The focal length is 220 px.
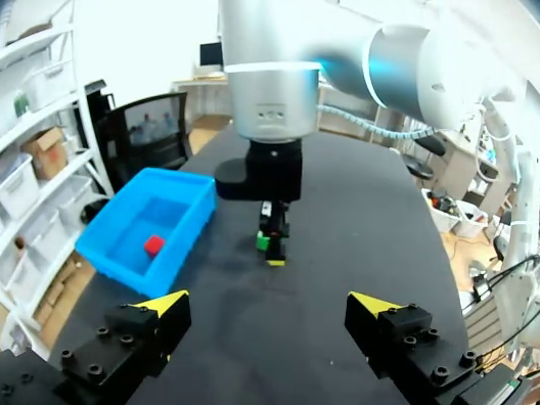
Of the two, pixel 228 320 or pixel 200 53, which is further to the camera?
pixel 200 53

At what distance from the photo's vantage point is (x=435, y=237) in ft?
1.34

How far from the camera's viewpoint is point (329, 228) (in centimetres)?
40.4

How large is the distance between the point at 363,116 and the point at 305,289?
2.92m

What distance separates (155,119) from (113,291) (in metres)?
0.98

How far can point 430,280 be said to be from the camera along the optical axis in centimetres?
31.1

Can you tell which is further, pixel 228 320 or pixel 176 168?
pixel 176 168

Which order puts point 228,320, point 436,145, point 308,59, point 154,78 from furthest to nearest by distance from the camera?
point 154,78, point 436,145, point 228,320, point 308,59

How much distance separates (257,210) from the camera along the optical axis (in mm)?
430

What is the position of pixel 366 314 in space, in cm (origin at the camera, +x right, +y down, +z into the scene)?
(4.4, 5.0, 8.2)

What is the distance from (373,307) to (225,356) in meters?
0.21

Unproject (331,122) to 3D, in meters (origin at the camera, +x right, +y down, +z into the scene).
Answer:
(0.877, -1.151, 2.843)

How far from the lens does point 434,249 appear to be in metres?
0.38

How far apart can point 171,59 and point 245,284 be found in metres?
2.90

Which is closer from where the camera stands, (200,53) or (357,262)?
(357,262)

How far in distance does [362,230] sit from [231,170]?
287 millimetres

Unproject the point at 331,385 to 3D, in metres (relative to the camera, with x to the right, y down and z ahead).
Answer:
(0.077, 0.221, 0.185)

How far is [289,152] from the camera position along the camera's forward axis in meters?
0.23

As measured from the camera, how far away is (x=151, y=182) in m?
0.41

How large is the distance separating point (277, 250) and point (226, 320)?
0.390ft

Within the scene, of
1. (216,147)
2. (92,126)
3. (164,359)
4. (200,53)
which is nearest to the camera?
(164,359)

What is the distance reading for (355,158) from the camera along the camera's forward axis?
0.68 m

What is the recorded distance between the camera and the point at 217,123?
9.670ft
